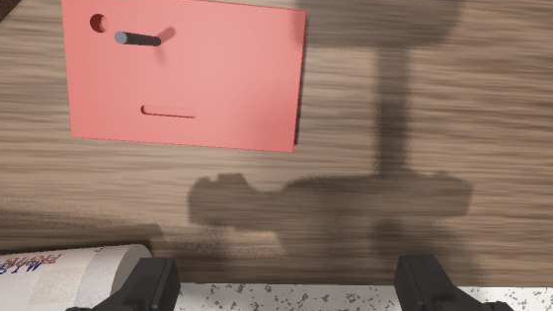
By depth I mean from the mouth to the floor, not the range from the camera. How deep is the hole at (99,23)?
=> 0.9 cm
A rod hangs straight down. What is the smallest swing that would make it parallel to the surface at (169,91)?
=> 90 degrees
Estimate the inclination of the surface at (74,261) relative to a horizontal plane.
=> 85 degrees
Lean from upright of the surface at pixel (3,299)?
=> 38 degrees
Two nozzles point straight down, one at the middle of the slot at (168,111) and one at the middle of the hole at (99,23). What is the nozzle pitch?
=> 5.0 cm
